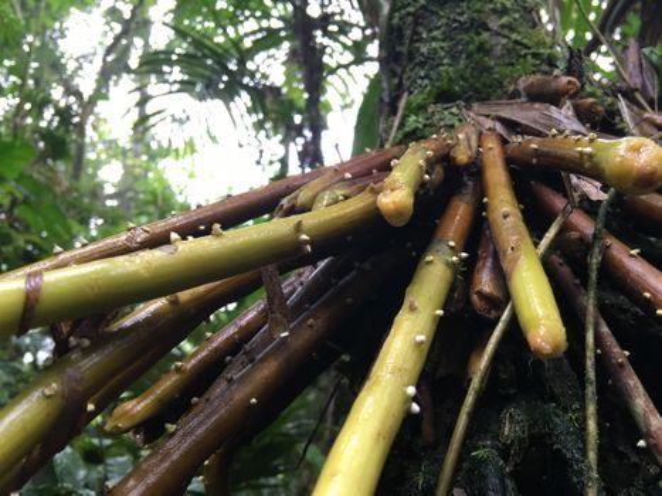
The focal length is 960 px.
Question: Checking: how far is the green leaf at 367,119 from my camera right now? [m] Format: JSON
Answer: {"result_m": 1.77}

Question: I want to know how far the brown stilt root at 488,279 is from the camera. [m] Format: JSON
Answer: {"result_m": 1.00}

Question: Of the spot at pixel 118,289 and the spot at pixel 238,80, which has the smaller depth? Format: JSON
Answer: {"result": "spot at pixel 118,289"}

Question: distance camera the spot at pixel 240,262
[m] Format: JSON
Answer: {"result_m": 0.92}

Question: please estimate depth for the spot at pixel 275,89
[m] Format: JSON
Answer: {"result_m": 2.25}

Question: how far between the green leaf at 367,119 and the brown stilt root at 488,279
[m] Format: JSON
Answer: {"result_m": 0.82}

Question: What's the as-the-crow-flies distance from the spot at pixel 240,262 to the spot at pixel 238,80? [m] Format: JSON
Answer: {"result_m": 1.31}

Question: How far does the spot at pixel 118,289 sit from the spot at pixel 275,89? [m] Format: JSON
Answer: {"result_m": 1.45}

